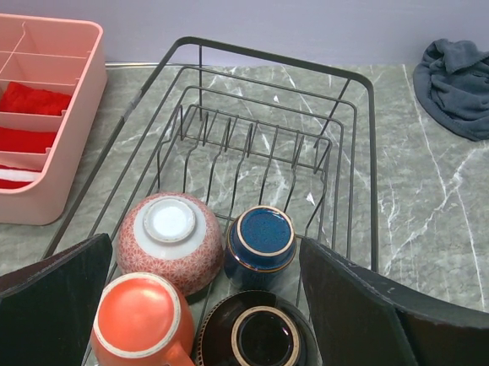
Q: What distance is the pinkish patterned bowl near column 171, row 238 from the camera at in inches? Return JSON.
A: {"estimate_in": 11.8}
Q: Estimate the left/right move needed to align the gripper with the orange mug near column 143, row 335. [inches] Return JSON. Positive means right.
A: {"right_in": -1.6}
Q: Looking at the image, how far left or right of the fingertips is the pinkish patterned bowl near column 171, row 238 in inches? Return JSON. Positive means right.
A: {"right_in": -1.5}
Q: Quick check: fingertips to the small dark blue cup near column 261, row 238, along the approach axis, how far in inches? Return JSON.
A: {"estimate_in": 3.1}
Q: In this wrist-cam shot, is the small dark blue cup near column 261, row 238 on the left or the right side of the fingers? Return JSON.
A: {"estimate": "right"}
